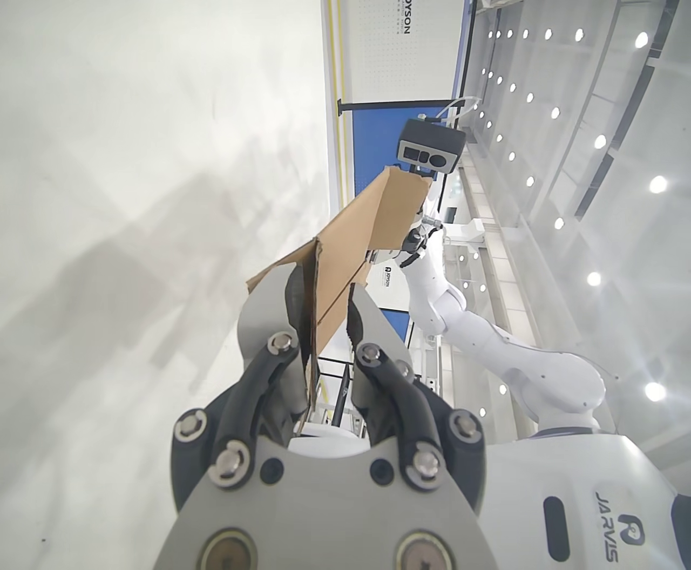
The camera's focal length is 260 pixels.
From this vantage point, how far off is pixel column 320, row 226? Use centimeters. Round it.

~57 centimeters

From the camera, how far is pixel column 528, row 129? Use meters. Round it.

~4.98 meters

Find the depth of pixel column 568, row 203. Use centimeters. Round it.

~418 centimeters

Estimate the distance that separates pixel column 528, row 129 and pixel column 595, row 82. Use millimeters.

~1563 millimeters

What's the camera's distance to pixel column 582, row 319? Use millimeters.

~3898 millimeters

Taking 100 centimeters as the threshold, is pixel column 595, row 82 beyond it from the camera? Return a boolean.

True

